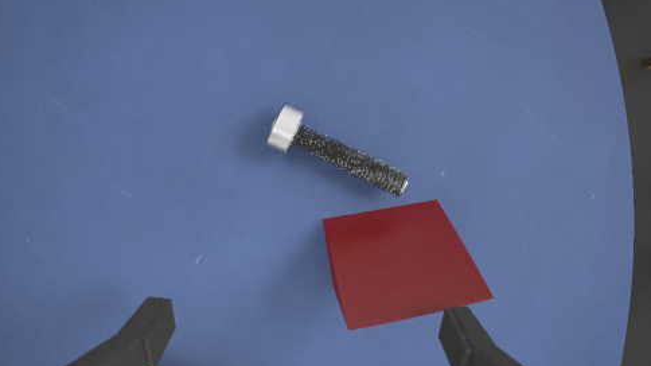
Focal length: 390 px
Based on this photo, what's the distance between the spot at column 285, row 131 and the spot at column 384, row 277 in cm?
Approx. 7.0 cm
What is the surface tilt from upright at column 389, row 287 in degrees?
Approx. 32°
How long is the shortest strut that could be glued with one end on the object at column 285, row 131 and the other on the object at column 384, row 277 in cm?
Approx. 1.0 cm
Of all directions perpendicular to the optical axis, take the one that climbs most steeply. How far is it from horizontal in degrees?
Approx. 5°
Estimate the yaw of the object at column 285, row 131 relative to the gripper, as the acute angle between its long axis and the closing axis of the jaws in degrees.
Approx. 24°
